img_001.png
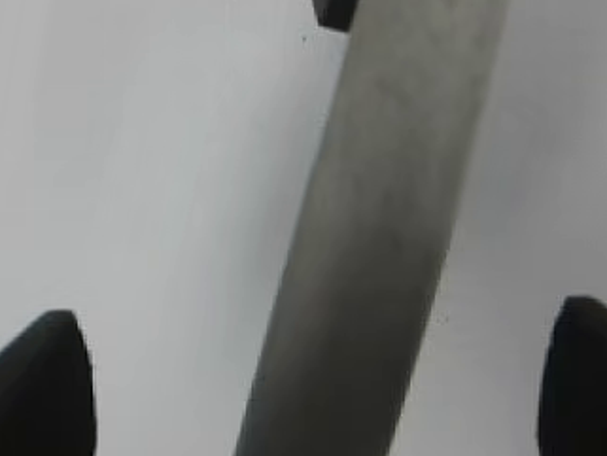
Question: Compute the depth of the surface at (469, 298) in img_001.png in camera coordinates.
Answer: Approximately 281 millimetres

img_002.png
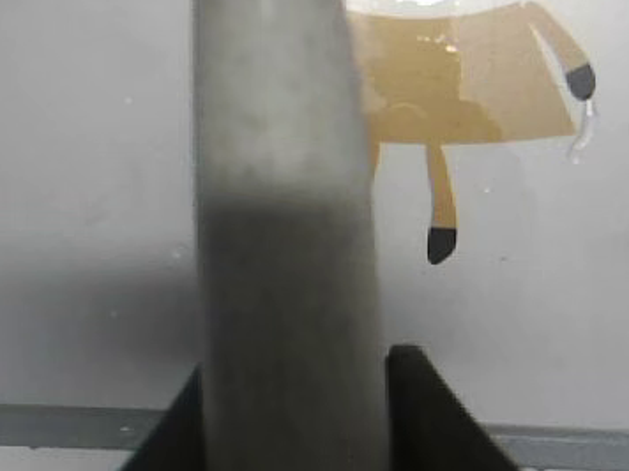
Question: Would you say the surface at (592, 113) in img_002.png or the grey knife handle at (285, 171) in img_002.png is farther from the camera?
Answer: The surface at (592, 113) in img_002.png

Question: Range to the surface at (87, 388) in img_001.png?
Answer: Approximately 116 millimetres

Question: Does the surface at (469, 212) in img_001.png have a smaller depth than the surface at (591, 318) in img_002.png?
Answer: No

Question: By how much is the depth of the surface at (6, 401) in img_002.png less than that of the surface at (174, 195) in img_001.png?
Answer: 90 millimetres

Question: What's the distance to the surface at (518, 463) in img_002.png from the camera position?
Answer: Approximately 168 millimetres

